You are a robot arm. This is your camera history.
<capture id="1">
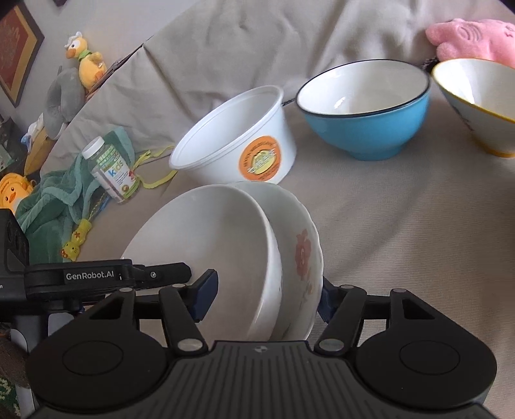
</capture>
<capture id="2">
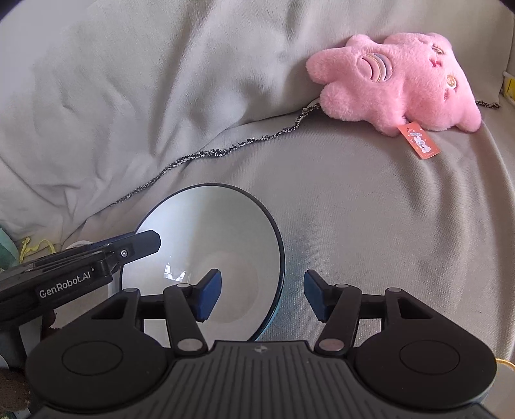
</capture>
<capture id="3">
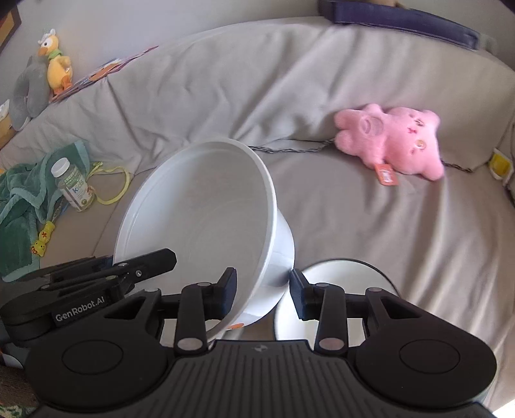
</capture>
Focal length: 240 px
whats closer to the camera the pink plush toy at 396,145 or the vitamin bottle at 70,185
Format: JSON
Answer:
{"value": "pink plush toy"}
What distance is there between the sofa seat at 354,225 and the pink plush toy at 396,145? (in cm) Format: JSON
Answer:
{"value_cm": 18.7}
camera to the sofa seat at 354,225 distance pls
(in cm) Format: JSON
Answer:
{"value_cm": 37.7}
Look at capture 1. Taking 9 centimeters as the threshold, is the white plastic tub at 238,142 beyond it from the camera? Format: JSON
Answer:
{"value": true}
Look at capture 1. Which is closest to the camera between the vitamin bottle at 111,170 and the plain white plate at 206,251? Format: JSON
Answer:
{"value": "plain white plate"}
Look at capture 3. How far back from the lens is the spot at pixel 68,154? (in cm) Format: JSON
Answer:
{"value_cm": 57.6}
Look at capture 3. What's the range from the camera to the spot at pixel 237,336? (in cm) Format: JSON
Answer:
{"value_cm": 30.5}
